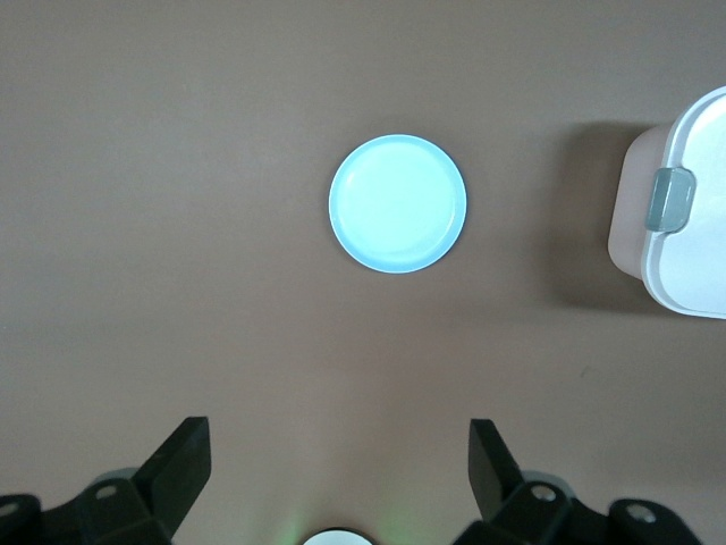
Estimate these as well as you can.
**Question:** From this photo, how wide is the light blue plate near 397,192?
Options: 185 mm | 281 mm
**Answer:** 185 mm

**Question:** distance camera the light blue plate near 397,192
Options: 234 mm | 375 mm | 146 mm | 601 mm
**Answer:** 601 mm

